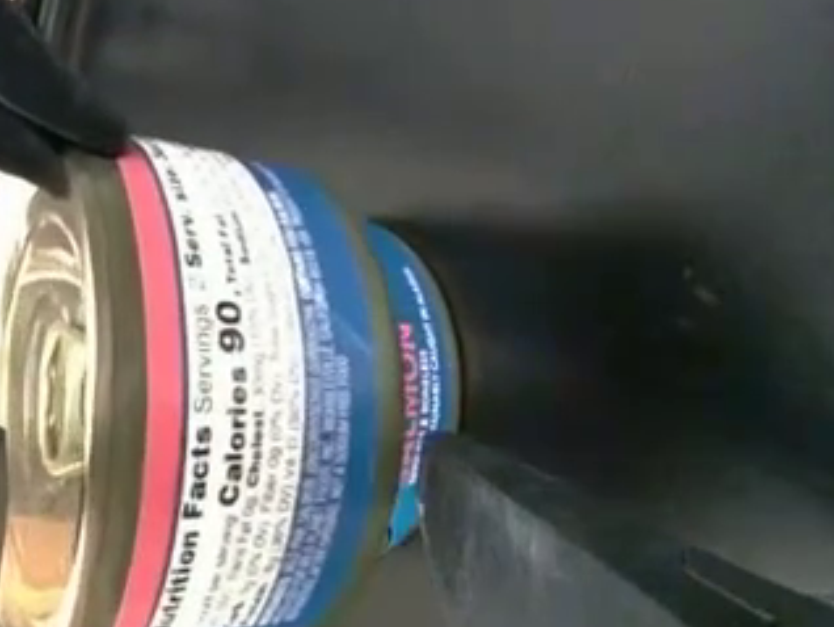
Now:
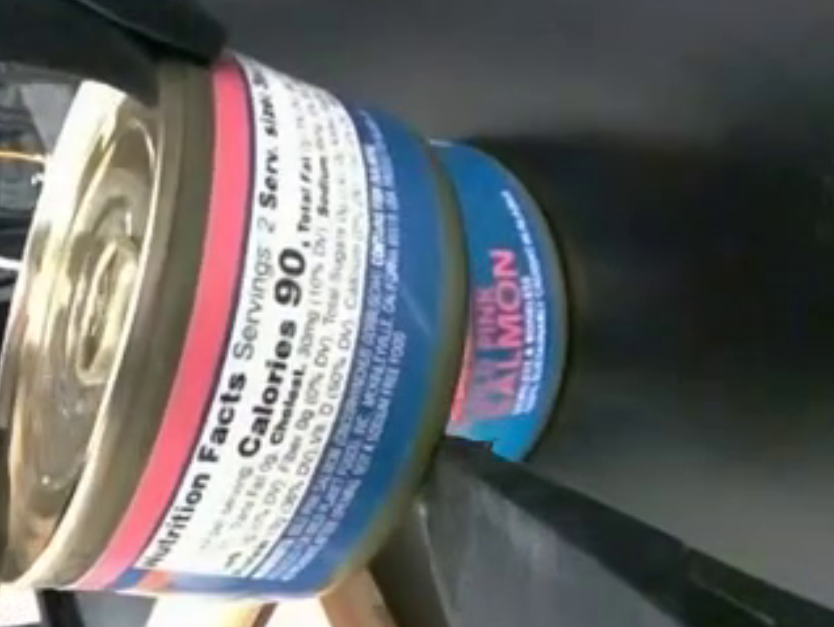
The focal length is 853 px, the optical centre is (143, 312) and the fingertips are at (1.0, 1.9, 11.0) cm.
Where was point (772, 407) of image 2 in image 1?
[642, 477]
